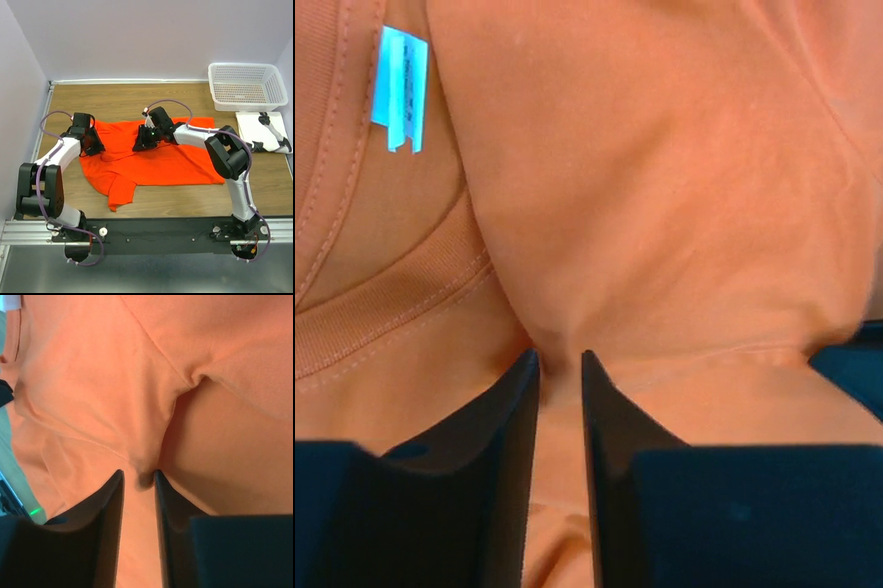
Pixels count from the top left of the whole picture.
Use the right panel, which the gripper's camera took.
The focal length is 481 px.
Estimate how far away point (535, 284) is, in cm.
15.8
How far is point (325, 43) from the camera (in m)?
0.126
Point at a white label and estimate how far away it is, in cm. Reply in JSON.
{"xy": [400, 86], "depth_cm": 13.3}
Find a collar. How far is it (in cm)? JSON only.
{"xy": [340, 325], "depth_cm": 15.3}
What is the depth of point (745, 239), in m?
0.187
